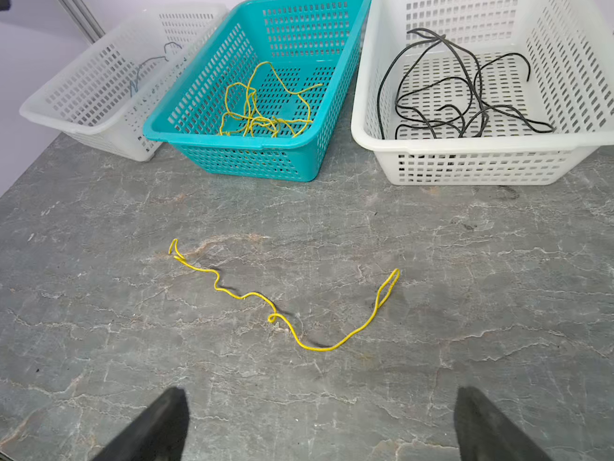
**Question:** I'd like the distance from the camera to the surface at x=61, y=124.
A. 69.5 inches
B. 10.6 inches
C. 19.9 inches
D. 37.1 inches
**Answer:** C. 19.9 inches

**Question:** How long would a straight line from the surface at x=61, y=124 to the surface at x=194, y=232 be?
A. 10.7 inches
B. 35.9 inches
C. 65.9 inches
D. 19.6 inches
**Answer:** A. 10.7 inches

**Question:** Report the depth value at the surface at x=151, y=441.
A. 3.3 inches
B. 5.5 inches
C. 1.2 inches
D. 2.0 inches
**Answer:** A. 3.3 inches

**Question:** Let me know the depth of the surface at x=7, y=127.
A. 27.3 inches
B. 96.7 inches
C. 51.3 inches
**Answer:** A. 27.3 inches

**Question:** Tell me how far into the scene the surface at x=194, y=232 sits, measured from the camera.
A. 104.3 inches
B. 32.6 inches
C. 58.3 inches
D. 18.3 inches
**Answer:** D. 18.3 inches

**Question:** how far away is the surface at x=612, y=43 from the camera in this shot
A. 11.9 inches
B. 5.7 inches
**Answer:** A. 11.9 inches

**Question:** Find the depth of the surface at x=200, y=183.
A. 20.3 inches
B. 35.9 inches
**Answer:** A. 20.3 inches

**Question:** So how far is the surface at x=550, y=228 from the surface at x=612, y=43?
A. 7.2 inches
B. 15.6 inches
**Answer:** A. 7.2 inches

